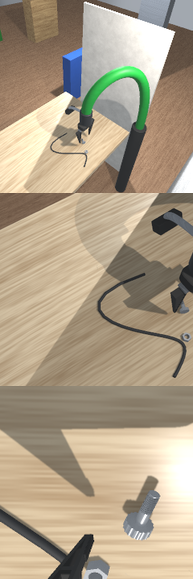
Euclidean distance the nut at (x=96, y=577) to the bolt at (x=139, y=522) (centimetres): 6.9
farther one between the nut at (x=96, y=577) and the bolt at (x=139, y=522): nut
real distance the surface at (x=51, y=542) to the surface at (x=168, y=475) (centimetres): 10.0
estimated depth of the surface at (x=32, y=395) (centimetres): 16.2
